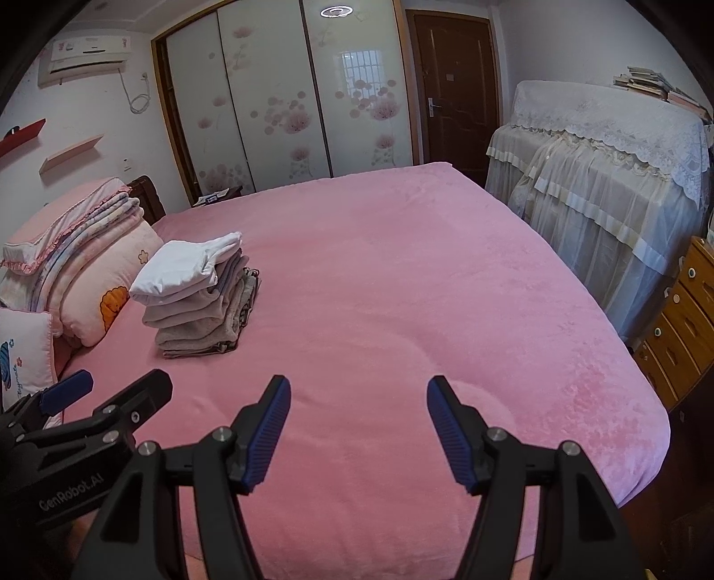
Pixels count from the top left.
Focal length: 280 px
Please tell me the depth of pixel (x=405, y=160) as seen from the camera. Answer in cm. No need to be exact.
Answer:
200 cm.
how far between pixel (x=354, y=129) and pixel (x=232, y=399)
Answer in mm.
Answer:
2116 mm.
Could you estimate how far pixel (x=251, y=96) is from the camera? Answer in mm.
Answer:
1566 mm.
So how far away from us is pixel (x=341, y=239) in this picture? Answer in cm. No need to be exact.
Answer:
82 cm.
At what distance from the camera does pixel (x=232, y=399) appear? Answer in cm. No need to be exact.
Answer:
44 cm.
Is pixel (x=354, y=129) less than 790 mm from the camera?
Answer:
No.
